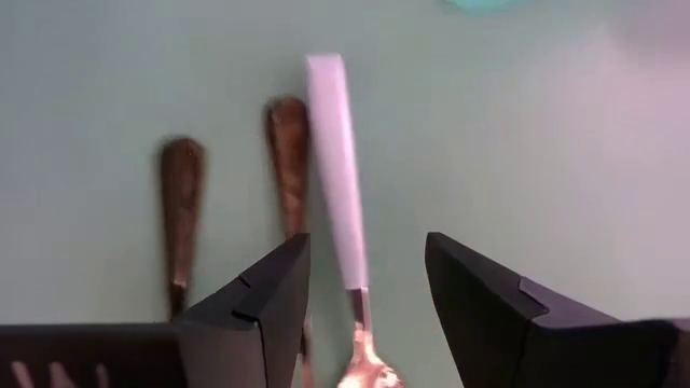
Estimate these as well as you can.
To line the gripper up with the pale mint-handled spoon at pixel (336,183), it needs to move 0.013 m to the left.
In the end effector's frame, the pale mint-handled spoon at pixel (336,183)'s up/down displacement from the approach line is 0.013 m up.
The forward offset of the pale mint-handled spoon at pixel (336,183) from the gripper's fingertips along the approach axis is 0.029 m.
